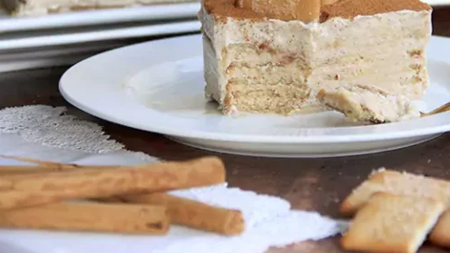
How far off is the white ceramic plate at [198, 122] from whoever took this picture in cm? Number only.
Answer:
66.9
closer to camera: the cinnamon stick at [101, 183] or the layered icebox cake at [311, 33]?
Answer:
cinnamon stick
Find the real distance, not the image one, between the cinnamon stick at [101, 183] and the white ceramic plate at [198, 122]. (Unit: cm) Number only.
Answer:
9.5
